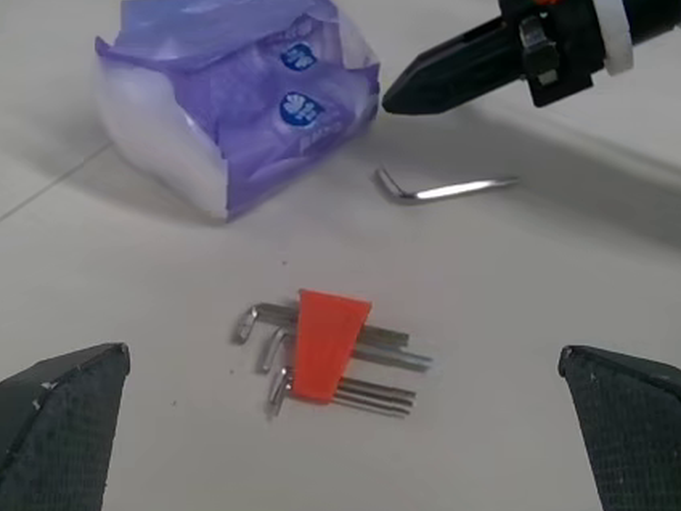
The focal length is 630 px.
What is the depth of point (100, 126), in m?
0.33
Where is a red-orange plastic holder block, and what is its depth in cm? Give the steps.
Location: (330, 322)
Edges: (295, 342), (351, 353)
Apparent size = √((351 - 295)² + (353 - 342)²) = 57 px
Real size ≈ 2.1 cm
Depth = focal length × real size / apparent size = 630 × 2.1 / 57 = 23.2 cm
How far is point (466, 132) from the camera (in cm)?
34.5
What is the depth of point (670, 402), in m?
0.07
